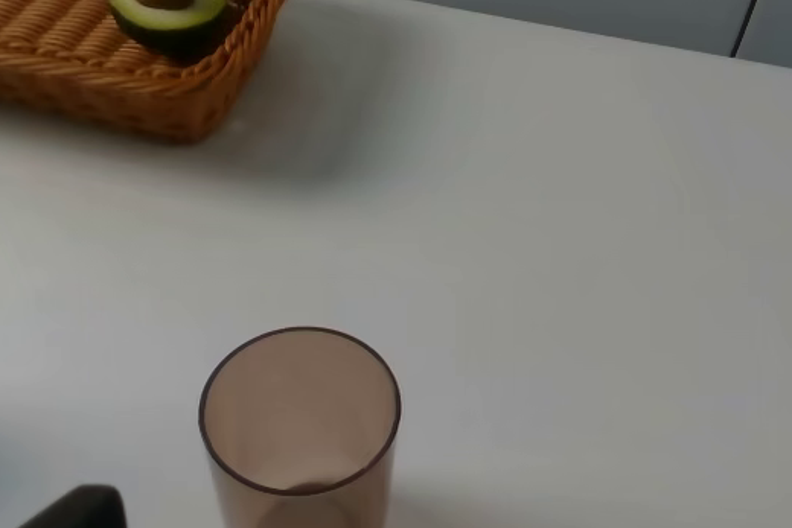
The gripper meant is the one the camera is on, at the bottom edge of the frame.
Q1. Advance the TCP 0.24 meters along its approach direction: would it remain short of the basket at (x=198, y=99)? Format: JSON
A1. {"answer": true}

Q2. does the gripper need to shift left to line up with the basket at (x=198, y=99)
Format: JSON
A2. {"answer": true}

